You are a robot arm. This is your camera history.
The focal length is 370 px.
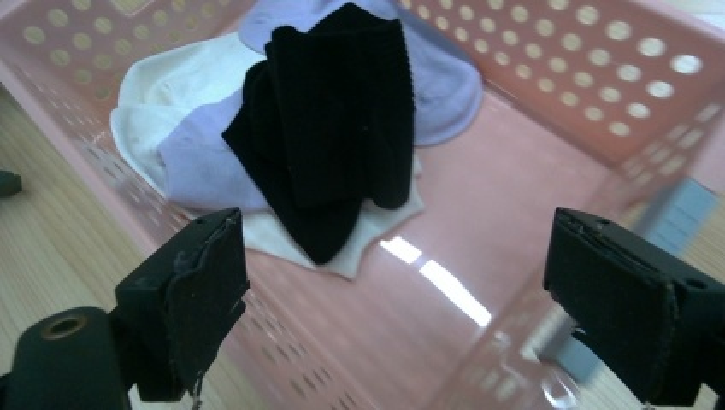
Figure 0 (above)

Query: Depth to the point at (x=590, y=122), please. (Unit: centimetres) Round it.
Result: 21 centimetres
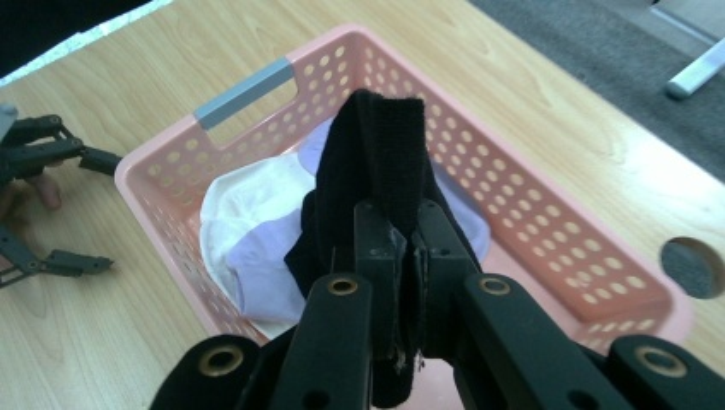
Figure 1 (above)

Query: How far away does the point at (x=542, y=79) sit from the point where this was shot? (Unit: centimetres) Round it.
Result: 37 centimetres
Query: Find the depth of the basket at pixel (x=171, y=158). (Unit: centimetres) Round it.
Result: 26 centimetres
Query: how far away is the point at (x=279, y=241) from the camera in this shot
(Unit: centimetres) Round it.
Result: 29 centimetres
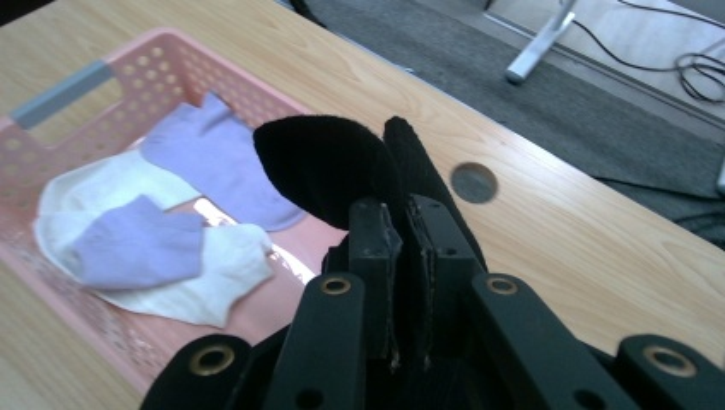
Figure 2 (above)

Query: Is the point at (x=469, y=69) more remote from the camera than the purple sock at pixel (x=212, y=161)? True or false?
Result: True
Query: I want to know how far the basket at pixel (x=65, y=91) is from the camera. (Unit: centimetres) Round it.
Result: 30 centimetres
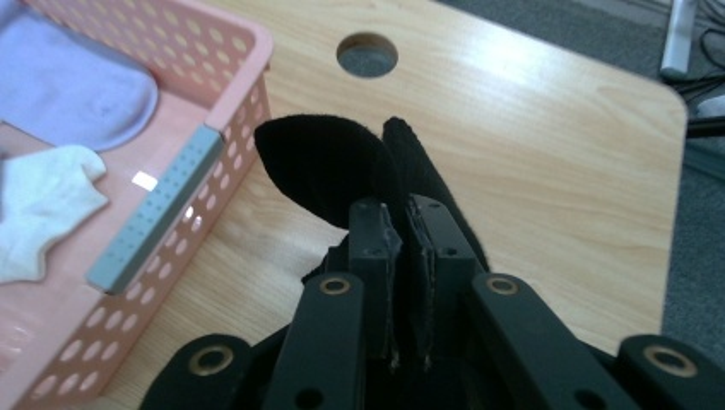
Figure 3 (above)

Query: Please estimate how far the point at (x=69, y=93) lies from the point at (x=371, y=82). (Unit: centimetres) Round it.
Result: 22 centimetres
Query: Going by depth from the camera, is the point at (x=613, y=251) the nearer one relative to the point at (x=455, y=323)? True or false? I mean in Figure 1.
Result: False
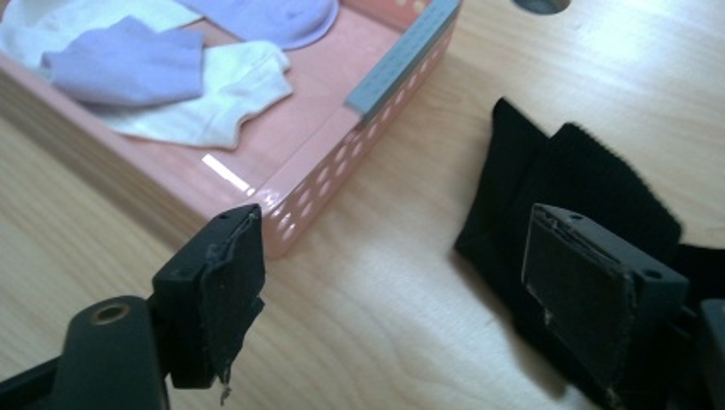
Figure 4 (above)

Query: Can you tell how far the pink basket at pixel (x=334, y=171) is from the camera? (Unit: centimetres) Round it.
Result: 20 centimetres
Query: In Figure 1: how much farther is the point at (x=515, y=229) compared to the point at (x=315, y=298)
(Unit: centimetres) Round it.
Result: 21 centimetres
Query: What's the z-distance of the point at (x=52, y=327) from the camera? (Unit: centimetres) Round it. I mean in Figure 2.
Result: 29 centimetres
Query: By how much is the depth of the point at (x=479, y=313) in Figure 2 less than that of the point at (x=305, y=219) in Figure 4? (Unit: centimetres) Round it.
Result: 13 centimetres
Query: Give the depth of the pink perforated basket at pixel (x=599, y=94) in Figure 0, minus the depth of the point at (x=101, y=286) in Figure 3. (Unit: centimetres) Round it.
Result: 5 centimetres
